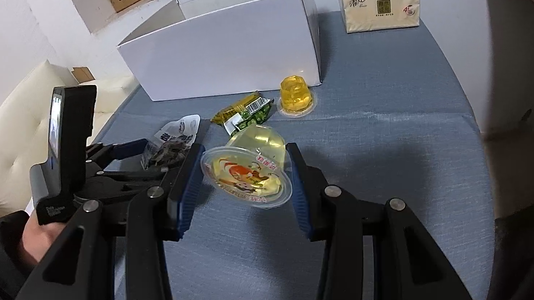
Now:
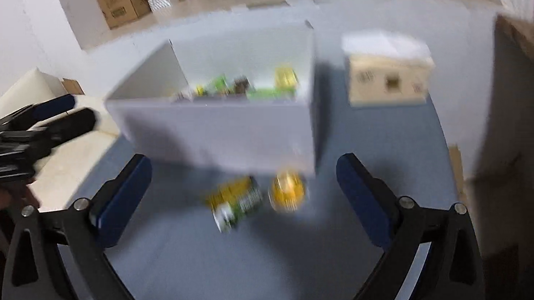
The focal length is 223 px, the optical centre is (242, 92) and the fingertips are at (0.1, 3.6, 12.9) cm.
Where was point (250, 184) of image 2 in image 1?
[258, 96]
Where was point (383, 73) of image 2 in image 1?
out of view
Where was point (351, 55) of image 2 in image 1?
out of view
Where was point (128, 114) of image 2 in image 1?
[139, 49]
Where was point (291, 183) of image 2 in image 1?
[296, 80]
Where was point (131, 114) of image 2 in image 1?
[142, 47]
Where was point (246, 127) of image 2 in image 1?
[248, 30]
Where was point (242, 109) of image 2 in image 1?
[241, 8]
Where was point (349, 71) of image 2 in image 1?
[342, 2]
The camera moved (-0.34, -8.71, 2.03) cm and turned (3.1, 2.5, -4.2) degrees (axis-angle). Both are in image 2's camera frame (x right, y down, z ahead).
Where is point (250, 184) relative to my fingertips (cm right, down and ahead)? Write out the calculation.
Same point in image 1: (258, 96)
Lens distortion: too large to triangulate
Depth ≈ 23.9 cm
Right of the camera ≈ 0.9 cm
Down from the camera ≈ 10.5 cm
From the fingertips = (right, down, depth) - fingertips = (0.9, 10.5, 23.9) - (0.1, 3.6, 12.9) = (0.8, 6.9, 11.0) cm
Between the fingers? no
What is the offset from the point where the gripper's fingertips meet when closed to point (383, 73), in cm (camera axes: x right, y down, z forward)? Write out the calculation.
Same point in image 1: out of view, so can't triangulate
Depth ≈ 26.2 cm
Right of the camera ≈ 19.4 cm
Down from the camera ≈ -2.6 cm
From the fingertips = (right, down, depth) - fingertips = (19.4, -2.6, 26.2) - (0.1, 3.6, 12.9) = (19.3, -6.2, 13.3) cm
Between the fingers? no
